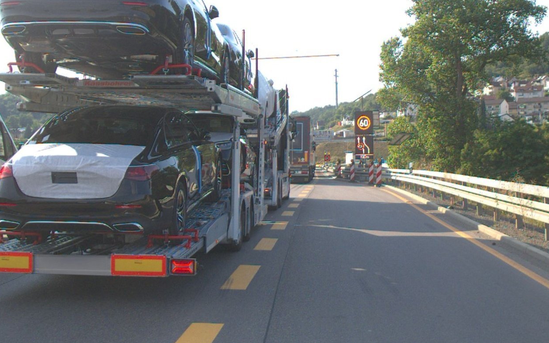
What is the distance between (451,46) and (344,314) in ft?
250

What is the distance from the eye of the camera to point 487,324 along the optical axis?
645 cm

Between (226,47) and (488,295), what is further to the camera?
(226,47)

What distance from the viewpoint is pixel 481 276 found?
29.1ft

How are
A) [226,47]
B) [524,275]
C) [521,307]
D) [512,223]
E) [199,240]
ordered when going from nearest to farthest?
[521,307] < [199,240] < [524,275] < [226,47] < [512,223]

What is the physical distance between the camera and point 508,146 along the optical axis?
76.6 meters

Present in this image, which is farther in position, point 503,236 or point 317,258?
point 503,236

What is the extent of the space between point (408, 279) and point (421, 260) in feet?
5.39

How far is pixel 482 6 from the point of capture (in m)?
75.6

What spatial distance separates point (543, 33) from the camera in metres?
76.3

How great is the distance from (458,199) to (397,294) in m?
15.2

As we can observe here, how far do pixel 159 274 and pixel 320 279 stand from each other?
8.32 feet

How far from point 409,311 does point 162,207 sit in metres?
2.66

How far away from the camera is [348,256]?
1084 cm

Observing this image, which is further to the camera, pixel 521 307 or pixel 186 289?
pixel 186 289

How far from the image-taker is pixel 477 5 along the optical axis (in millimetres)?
78934

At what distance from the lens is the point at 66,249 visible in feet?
25.9

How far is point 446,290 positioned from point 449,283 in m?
0.54

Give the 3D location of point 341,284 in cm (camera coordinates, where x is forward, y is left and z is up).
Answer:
(841, -79, -127)

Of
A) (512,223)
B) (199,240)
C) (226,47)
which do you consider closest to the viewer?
(199,240)

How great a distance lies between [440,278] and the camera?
29.2ft

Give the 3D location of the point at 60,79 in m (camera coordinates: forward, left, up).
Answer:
(8.01, 2.41, 0.99)

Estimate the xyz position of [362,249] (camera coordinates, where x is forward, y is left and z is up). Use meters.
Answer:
(11.67, -1.43, -1.21)
